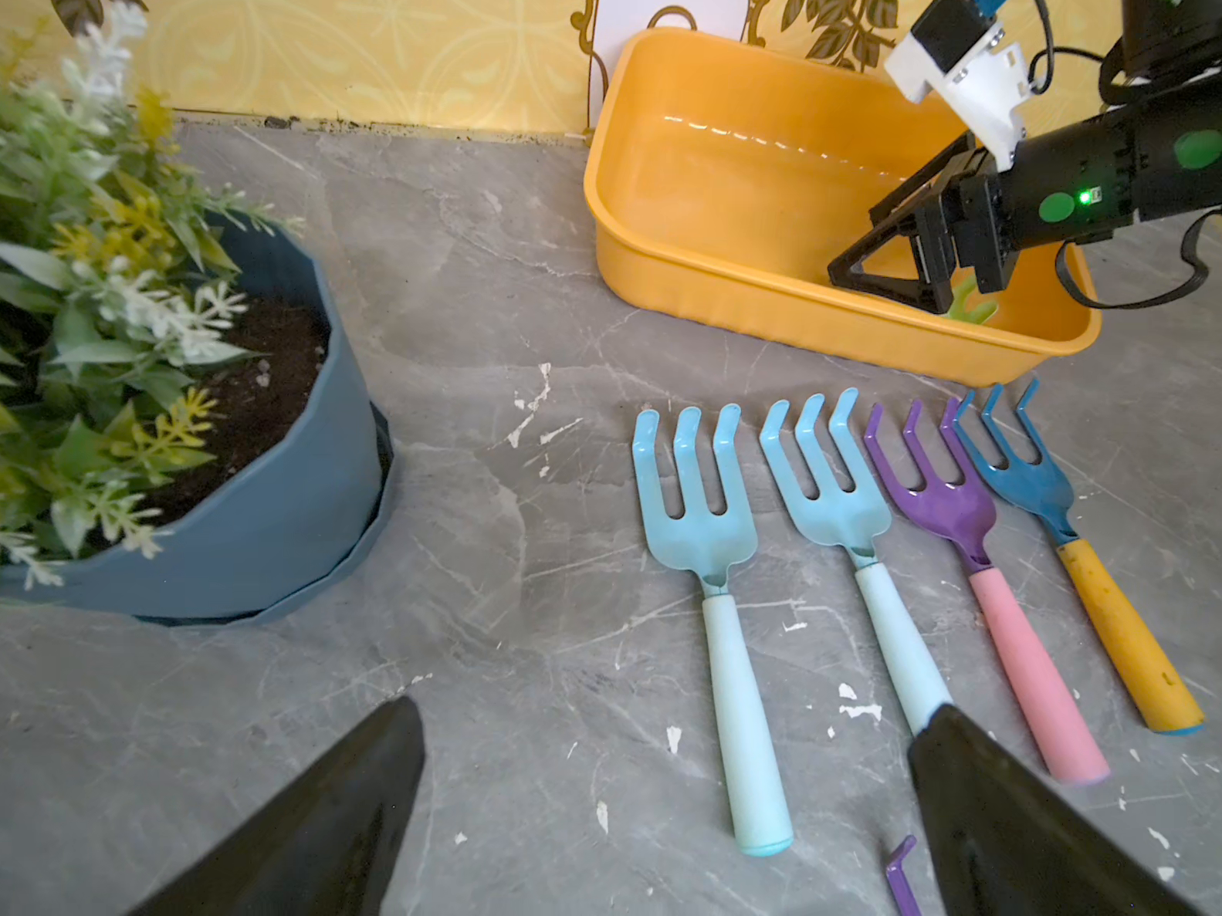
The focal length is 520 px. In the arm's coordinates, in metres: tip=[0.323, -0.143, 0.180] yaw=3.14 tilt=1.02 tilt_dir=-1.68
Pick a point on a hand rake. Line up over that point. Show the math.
Hand rake: at (702, 544)
Spot straight below the gripper: (592, 757)
Offset right in the picture ≈ 0.056 m
Offset up in the picture ≈ 0.097 m
Picture right, in the arm's axes = (cos(yaw), sin(yaw)) = (cos(3.14), sin(3.14)) = (-1.000, 0.002)
Picture up, in the arm's axes = (-sin(yaw), cos(yaw)) = (-0.002, -1.000)
Move = offset right × picture right + offset up × picture up = 0.056 × (-1.000, 0.002) + 0.097 × (-0.002, -1.000) = (-0.056, -0.097) m
Goal = tip + move = (0.323, -0.143) + (-0.056, -0.097) = (0.267, -0.240) m
Length of the move = √((-0.056)² + (-0.097)²) = 0.112 m
Lined up already (within 0.02 m)? 0.112 ≥ 0.02, so no
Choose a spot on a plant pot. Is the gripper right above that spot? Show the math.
Plant pot: at (286, 528)
Spot straight below the gripper: (592, 757)
Offset right in the picture ≈ -0.119 m
Offset up in the picture ≈ 0.064 m
Picture right, in the arm's axes = (cos(yaw), sin(yaw)) = (cos(3.14), sin(3.14)) = (-1.000, 0.002)
Picture up, in the arm's axes = (-sin(yaw), cos(yaw)) = (-0.002, -1.000)
Move = offset right × picture right + offset up × picture up = -0.119 × (-1.000, 0.002) + 0.064 × (-0.002, -1.000) = (0.119, -0.064) m
Goal = tip + move = (0.323, -0.143) + (0.119, -0.064) = (0.442, -0.207) m
Length of the move = √(0.119² + (-0.064)²) = 0.135 m
Lined up (within 0.02 m)? 0.135 ≥ 0.02, so no
